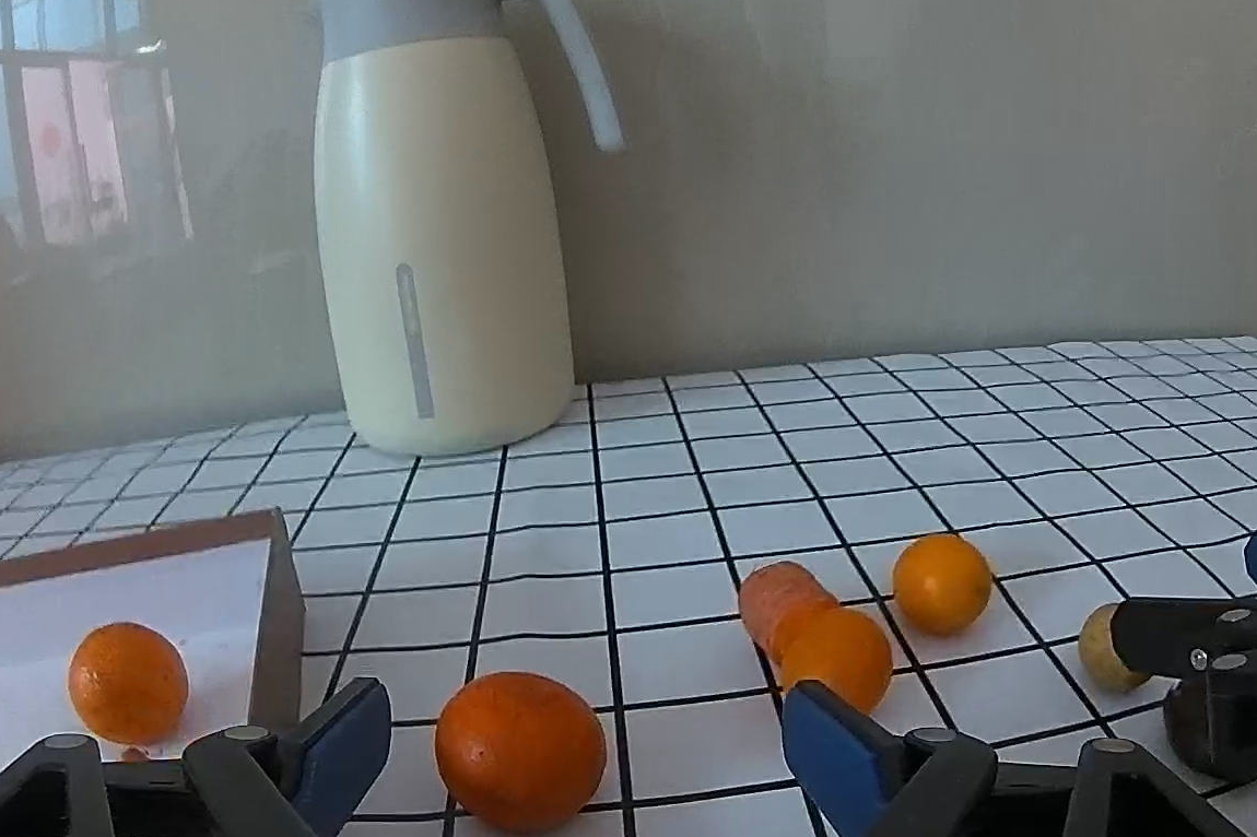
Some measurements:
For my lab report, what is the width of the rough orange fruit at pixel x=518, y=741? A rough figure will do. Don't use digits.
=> Four centimetres.
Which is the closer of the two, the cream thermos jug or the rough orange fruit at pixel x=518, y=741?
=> The rough orange fruit.
